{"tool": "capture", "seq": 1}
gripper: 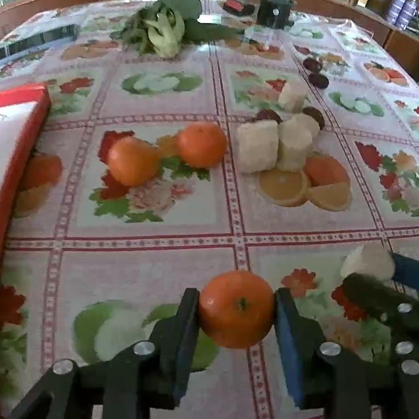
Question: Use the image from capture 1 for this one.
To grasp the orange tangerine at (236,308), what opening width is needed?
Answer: Approximately 3.0 cm.

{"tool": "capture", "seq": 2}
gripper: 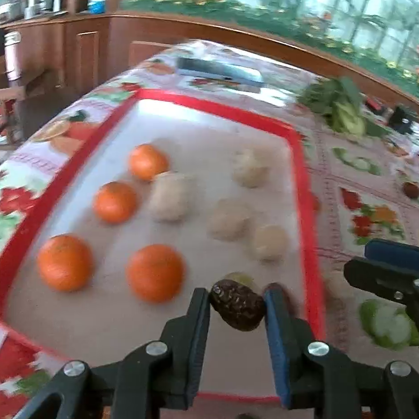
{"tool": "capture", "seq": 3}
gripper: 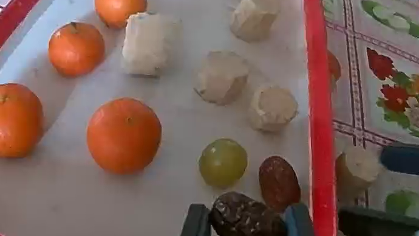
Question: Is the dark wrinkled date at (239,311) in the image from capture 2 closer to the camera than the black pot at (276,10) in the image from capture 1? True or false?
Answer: True.

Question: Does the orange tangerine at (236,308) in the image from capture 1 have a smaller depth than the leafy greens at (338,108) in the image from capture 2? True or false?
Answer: True.

